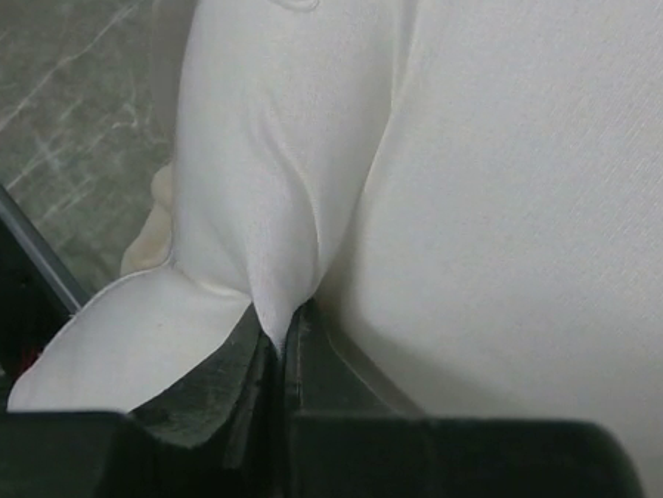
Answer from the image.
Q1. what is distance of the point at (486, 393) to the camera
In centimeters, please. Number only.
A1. 14.8

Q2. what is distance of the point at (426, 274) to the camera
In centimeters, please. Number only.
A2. 14.9

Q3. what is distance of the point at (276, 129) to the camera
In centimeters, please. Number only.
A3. 14.6

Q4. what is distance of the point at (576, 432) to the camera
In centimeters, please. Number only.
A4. 3.5

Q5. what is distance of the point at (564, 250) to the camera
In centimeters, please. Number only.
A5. 14.0

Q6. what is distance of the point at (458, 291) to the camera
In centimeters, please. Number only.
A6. 14.7

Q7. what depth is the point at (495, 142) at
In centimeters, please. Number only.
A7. 14.3

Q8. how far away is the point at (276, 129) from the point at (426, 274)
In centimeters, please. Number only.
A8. 5.3

